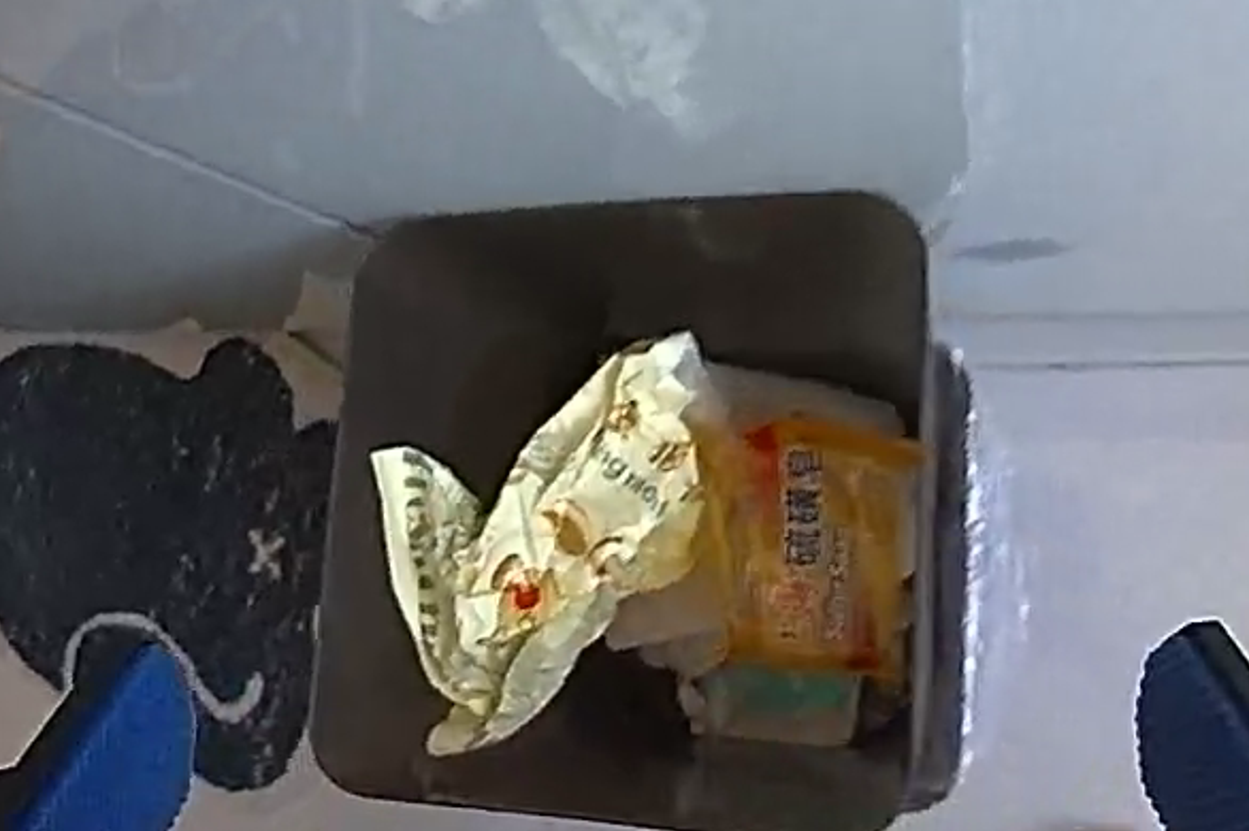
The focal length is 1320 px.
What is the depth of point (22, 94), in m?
0.313
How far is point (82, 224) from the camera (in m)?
0.500
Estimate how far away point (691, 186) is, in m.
0.403
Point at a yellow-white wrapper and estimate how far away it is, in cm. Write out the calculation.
Pixel: (591, 520)
Endpoints: (402, 609), (699, 491)
Span in pixels = sqrt((699 - 402)^2 + (609 - 491)^2) = 320 px
True span ≈ 11.1 cm
Distance from the camera = focal length * true span / span in pixels = 1320 * 11.1 / 320 = 45.8 cm
